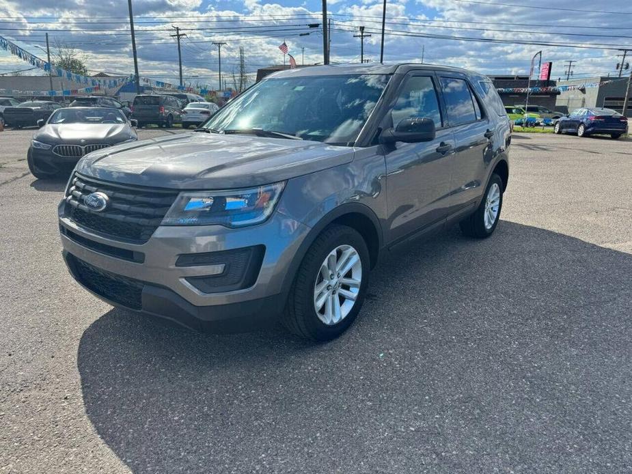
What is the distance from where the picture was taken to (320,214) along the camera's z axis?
2.85 m

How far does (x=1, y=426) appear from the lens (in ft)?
7.86

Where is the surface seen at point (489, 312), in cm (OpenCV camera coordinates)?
(136, 59, 371)

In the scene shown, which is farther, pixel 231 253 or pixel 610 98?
pixel 610 98

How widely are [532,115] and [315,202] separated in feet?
117

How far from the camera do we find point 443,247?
5355 mm

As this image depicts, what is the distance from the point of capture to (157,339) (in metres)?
3.24

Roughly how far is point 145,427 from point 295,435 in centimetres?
76

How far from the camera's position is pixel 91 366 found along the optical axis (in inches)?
115

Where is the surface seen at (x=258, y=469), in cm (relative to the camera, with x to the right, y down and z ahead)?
(-26, 105, 213)

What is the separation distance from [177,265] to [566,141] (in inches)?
868

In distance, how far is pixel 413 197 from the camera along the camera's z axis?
3814 mm

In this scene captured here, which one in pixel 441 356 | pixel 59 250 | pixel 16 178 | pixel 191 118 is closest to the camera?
pixel 441 356

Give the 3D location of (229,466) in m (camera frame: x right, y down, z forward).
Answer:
(-0.39, 1.04, 2.15)

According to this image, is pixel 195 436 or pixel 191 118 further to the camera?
pixel 191 118

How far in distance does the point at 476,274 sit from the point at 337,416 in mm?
2523

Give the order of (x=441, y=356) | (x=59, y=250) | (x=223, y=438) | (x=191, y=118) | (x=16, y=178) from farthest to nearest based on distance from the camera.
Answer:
(x=191, y=118) → (x=16, y=178) → (x=59, y=250) → (x=441, y=356) → (x=223, y=438)

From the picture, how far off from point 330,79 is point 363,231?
1.38m

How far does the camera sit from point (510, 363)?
3000 mm

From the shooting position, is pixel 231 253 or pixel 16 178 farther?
pixel 16 178

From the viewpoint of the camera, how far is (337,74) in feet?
13.1

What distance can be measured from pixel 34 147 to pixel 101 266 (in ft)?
24.7

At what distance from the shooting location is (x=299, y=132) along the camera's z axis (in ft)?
11.6
